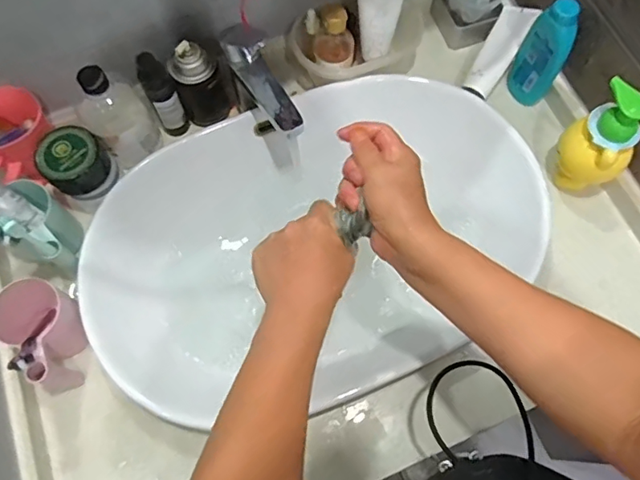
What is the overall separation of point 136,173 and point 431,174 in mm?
395

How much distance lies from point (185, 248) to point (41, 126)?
0.247 meters

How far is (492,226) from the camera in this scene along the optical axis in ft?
2.206

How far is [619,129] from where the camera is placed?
1.961 ft

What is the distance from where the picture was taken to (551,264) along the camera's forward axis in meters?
0.670

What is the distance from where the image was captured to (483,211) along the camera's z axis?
0.681 m

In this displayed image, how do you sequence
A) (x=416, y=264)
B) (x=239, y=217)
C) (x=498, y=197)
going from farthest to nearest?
(x=239, y=217) → (x=498, y=197) → (x=416, y=264)

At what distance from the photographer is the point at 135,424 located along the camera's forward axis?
614 mm

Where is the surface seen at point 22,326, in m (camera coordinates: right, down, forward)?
(-0.329, 0.095, 0.583)

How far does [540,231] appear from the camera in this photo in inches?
25.15

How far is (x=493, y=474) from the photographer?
0.458 metres

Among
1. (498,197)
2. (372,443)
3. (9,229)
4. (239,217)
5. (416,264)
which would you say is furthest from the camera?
(239,217)

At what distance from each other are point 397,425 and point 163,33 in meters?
0.570

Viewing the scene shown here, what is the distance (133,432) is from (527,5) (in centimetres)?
76.7

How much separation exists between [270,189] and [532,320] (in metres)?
0.449

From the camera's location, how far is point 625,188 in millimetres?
678

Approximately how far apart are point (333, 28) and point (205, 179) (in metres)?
0.263

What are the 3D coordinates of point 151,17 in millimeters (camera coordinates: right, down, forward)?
(-211, -280, 659)

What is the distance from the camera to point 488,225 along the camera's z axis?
675 mm

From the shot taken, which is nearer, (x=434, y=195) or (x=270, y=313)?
(x=270, y=313)

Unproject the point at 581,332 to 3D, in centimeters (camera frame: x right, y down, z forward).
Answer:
(18.4, 6.5, 36.4)

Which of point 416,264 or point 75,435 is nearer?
point 416,264

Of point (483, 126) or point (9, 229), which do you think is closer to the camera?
point (9, 229)
